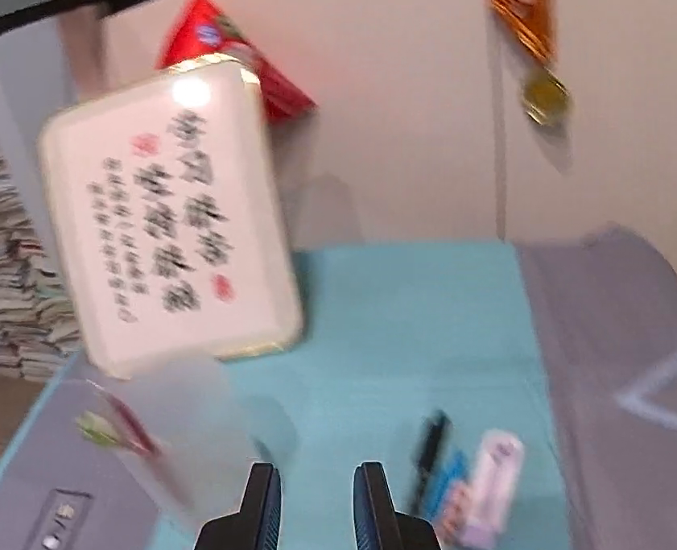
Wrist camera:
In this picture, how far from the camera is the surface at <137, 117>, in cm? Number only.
36.9
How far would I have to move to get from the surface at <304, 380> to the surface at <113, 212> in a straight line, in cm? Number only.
20.8
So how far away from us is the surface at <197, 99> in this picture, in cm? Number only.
36.9
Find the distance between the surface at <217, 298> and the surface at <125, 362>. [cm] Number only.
10.2
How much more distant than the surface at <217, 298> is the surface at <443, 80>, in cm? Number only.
18.2
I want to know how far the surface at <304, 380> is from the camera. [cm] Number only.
36.7
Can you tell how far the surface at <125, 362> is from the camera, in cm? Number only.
39.3
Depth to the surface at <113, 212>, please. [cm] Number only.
37.8
